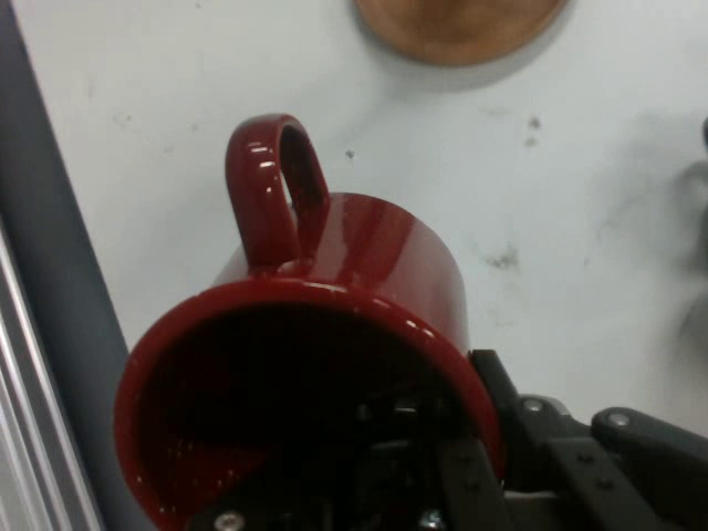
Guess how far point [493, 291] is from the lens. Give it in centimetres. approx. 41 centimetres
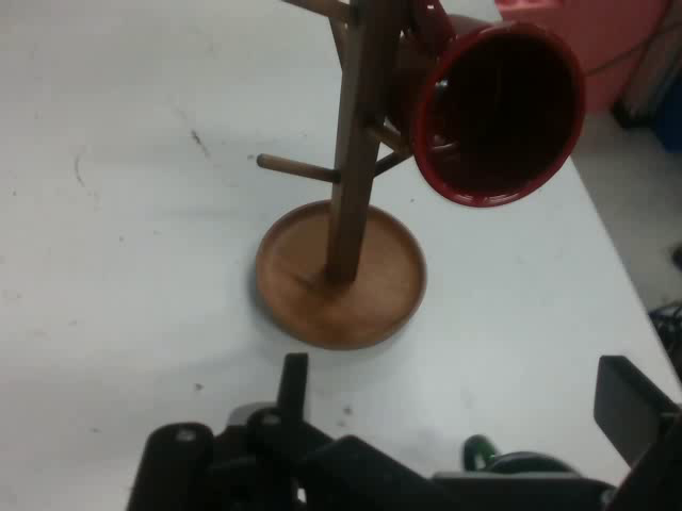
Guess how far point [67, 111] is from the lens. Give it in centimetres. approx. 67 centimetres
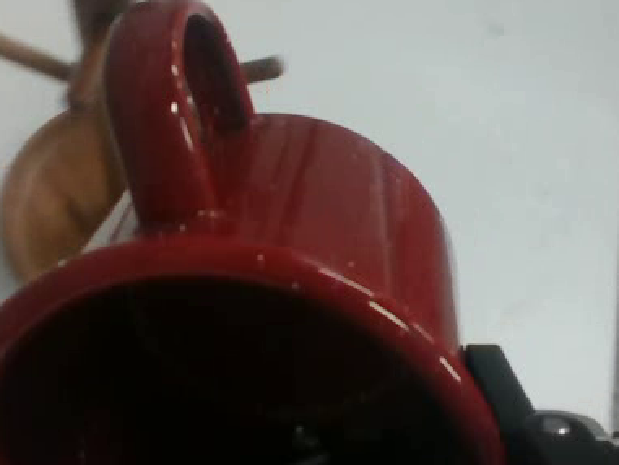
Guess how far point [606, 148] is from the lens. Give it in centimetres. approx. 61 centimetres
